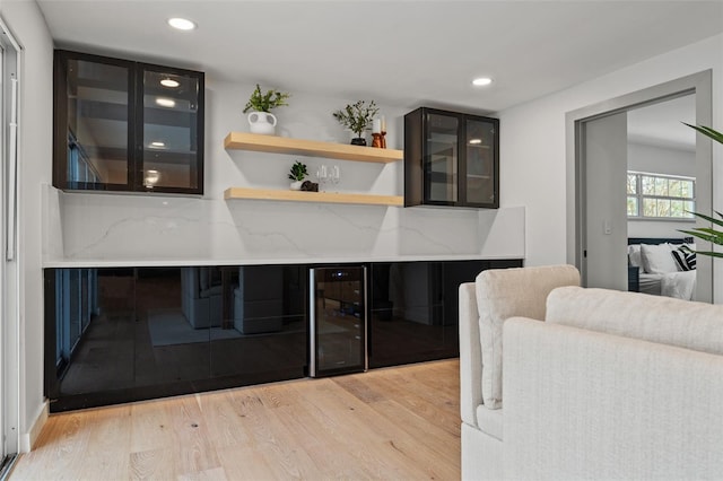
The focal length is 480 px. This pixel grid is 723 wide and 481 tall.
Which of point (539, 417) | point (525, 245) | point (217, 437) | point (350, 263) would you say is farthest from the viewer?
point (525, 245)

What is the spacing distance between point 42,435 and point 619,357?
2.74m

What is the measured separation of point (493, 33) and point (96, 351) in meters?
3.05

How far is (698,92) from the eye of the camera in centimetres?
303

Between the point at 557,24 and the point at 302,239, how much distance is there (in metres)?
2.42

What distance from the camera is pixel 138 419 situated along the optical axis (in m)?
2.71

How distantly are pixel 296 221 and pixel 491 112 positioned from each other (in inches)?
86.6

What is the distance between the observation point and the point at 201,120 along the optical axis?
3.42 m

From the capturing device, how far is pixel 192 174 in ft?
11.1

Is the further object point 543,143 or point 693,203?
point 543,143

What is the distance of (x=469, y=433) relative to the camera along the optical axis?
5.56ft

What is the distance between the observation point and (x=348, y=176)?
14.1 feet

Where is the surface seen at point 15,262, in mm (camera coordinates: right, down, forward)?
(-1603, 102, 2234)

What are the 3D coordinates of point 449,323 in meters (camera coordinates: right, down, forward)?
(0.74, 0.70, 4.05)

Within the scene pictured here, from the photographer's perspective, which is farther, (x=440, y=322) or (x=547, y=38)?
(x=440, y=322)

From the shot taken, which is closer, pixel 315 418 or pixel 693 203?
pixel 315 418

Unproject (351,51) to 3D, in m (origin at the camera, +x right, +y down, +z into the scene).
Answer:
(-0.06, -1.24, 3.17)

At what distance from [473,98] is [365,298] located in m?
2.01

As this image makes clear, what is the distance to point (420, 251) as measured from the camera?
4613 millimetres

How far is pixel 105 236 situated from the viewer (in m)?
3.42

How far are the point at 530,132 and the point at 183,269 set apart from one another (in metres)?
3.12

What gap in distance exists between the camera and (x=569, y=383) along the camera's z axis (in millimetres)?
1182

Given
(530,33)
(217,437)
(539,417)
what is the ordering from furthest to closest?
(530,33)
(217,437)
(539,417)
